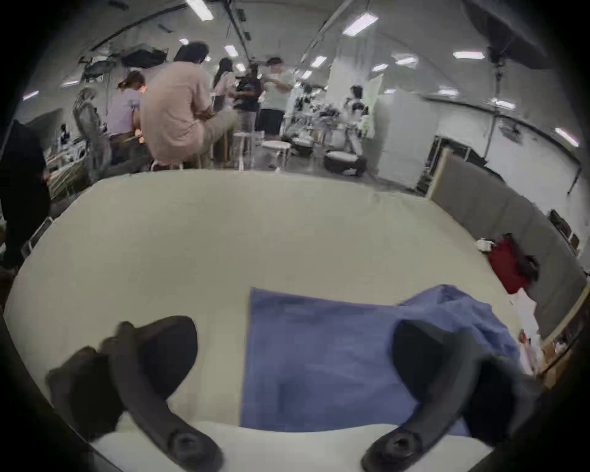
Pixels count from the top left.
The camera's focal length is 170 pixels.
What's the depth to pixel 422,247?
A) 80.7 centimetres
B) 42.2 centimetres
B
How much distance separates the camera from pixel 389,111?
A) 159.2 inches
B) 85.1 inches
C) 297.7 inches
B
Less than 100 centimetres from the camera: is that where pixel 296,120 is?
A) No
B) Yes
A
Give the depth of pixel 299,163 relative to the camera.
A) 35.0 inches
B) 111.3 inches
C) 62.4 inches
B
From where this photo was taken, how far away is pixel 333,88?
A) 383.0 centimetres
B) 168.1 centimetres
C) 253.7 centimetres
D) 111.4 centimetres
A
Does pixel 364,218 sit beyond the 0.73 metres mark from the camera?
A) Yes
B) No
B
